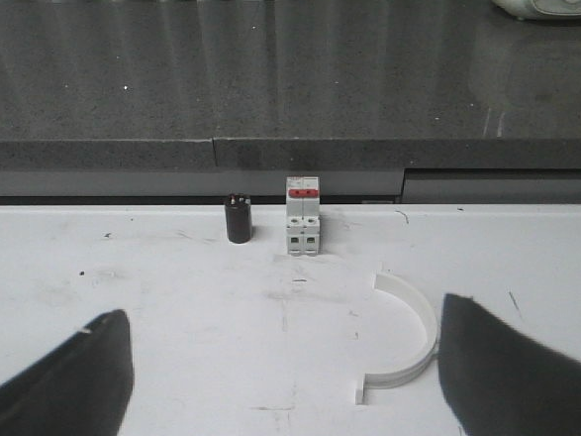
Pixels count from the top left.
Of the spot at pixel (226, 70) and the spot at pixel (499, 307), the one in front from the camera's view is the spot at pixel (499, 307).
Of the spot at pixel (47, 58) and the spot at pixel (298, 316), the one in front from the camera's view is the spot at pixel (298, 316).
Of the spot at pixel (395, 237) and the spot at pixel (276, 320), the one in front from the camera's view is the spot at pixel (276, 320).
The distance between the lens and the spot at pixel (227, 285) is 50 cm.
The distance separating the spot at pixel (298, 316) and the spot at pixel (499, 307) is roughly 19 cm.
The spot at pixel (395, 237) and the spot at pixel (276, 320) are 18 cm apart.
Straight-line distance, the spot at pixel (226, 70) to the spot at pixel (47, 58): 30 cm.
